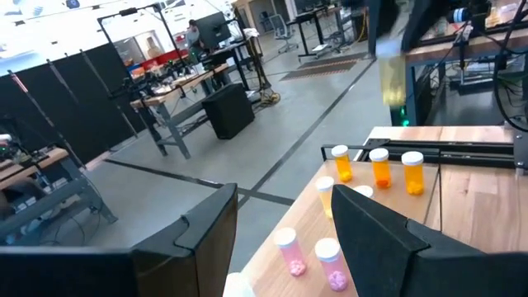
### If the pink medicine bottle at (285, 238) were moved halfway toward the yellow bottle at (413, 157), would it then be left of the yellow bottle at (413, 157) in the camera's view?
yes

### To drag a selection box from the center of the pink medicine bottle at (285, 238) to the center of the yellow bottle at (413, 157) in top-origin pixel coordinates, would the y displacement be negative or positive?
negative

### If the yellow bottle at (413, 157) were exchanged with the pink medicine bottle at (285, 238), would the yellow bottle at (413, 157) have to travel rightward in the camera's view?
no

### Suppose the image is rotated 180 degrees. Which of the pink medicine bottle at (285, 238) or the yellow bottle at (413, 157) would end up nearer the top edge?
the pink medicine bottle

